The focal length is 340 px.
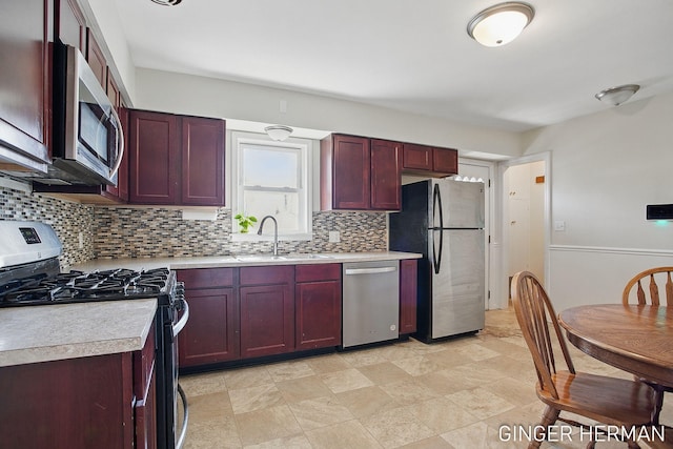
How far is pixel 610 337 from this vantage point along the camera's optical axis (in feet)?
4.28

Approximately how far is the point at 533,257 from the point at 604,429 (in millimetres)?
4873

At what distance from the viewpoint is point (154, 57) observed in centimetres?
260

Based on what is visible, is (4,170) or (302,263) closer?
(4,170)

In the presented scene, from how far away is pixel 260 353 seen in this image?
2.79 metres

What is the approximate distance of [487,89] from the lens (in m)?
3.20

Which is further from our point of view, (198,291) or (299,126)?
(299,126)

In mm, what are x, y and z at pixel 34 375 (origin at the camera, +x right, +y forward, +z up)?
(-742, 844, -372)

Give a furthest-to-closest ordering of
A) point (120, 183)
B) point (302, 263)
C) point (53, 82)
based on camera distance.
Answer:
point (302, 263)
point (120, 183)
point (53, 82)

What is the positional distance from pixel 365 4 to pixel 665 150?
329 centimetres

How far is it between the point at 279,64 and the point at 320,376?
2447mm

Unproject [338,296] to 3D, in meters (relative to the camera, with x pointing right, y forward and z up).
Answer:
(0.01, 3.08, -0.64)

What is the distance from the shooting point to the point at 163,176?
271 centimetres

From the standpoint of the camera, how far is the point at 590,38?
2.33m

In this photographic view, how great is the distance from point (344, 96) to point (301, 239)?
58.6 inches

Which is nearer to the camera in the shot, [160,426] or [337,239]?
[160,426]

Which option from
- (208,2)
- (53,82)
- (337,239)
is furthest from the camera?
(337,239)

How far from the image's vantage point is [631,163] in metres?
3.52

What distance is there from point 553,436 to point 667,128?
125 inches

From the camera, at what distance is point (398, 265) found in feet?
11.0

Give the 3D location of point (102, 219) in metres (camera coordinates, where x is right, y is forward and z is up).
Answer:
(-1.91, 2.81, 0.04)

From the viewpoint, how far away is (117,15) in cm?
208

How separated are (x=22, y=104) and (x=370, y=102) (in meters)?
2.99
